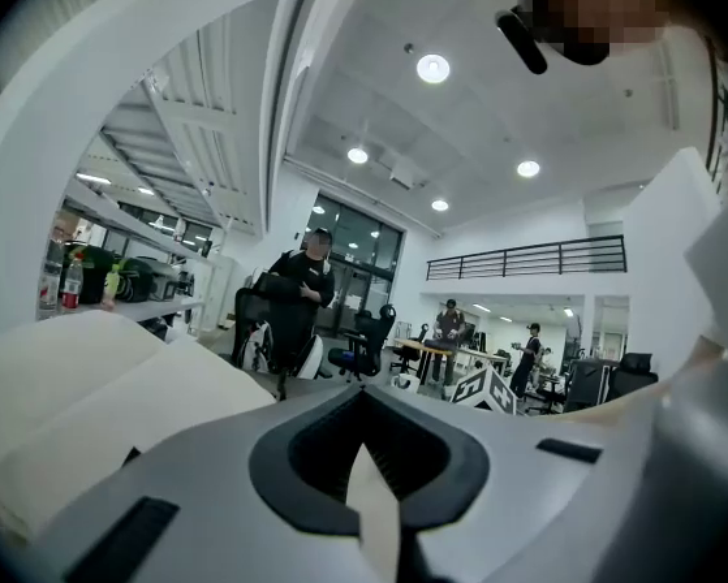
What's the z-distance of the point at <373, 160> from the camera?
Roughly 5.18 m.
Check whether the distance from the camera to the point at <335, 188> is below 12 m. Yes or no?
Yes.
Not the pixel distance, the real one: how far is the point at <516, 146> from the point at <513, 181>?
About 1.25 m.
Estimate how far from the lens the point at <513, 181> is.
Somewhere near 4.66 m.
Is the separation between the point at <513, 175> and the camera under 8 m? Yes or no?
Yes.
